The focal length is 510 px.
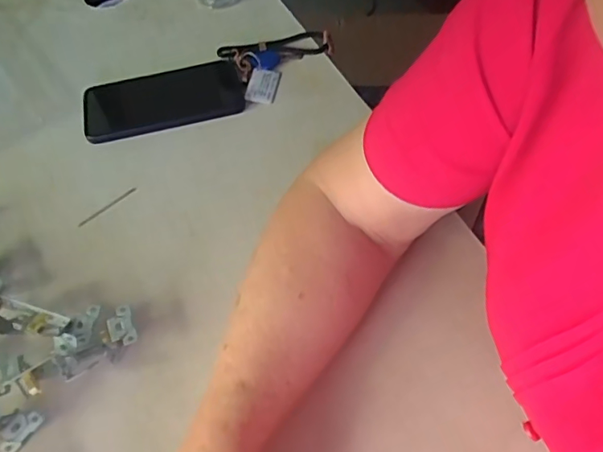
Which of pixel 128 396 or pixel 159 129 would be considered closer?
pixel 128 396

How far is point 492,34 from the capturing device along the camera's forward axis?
26.2 centimetres

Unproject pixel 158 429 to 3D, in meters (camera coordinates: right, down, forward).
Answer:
(-0.103, 0.147, 0.366)

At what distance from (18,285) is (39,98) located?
0.769 ft

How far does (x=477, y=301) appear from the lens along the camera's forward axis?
0.418 meters

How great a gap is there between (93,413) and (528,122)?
349 millimetres

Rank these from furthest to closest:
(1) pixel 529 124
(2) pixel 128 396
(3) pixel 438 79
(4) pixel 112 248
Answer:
(4) pixel 112 248 → (2) pixel 128 396 → (3) pixel 438 79 → (1) pixel 529 124

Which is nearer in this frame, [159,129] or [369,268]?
[369,268]

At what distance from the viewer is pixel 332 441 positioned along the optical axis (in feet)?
1.169

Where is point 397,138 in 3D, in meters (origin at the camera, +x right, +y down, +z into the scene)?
(0.063, -0.057, 0.334)

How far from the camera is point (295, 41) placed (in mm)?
589

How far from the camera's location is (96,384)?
0.386m

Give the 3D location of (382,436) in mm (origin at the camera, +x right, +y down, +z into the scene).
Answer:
(57, 148, 358)

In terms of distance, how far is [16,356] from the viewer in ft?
1.267

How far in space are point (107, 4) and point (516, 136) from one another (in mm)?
581

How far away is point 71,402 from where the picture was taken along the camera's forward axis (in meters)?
0.379

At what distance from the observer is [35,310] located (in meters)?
0.399

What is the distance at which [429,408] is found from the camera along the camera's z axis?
1.208 feet

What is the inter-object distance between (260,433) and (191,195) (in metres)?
0.246

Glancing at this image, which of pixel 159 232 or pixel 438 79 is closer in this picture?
pixel 438 79

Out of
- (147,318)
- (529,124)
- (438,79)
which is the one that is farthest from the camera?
(147,318)

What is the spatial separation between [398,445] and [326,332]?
0.093 metres

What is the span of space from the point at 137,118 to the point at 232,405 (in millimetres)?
413
